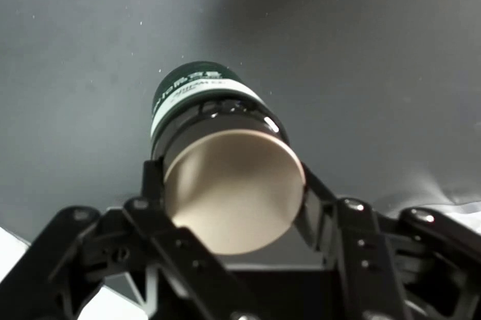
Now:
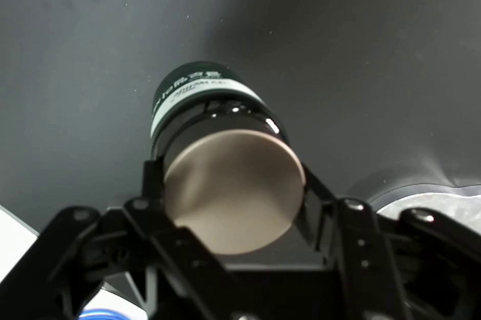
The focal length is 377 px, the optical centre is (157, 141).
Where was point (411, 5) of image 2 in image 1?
[393, 57]
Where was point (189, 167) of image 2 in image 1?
moved
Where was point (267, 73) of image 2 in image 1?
hidden
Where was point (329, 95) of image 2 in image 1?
[329, 137]
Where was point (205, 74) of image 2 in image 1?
moved
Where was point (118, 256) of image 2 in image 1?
on the gripper
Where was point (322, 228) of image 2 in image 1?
on the gripper
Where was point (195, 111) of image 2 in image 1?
moved
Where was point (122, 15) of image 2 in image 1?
[137, 89]
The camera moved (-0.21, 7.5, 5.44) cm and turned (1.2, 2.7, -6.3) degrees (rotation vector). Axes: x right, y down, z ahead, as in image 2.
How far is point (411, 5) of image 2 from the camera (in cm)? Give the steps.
In image 1: (393, 57)
Lens distortion: small
Corrected for the turn = (393, 57) rotated by (-1.2, -2.7, 6.3) degrees = (375, 92)
Disparity in y = 92 − 5 = 87 px
Pixels from centre = 92 − 141 = -49 px
Depth = (focal length × move down − pixels from centre × move ahead) / disparity = (377 × 7.5 − (-49) × 5.44) / 87 = (2827.5 − (-266.56)) / 87 = 3094.06 / 87 = 35.6 cm
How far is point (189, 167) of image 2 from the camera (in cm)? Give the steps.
In image 1: it moved, so can't triangulate
Depth by eye ≈ 14.4 cm
